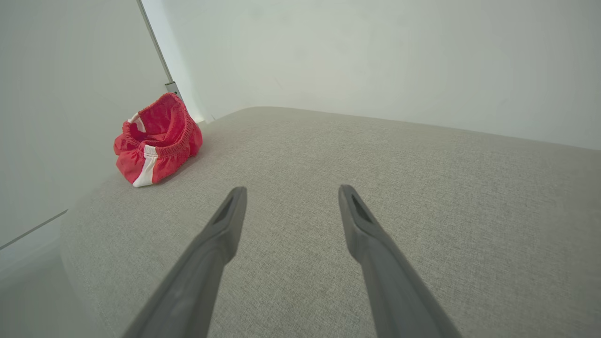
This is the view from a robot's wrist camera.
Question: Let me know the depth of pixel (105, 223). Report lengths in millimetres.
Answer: 319 mm

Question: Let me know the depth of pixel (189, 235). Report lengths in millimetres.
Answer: 256 mm

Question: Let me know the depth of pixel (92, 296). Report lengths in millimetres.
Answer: 236 mm

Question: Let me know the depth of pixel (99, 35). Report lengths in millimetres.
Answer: 762 mm

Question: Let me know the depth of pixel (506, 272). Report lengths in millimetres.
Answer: 161 mm

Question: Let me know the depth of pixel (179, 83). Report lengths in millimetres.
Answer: 1007 mm

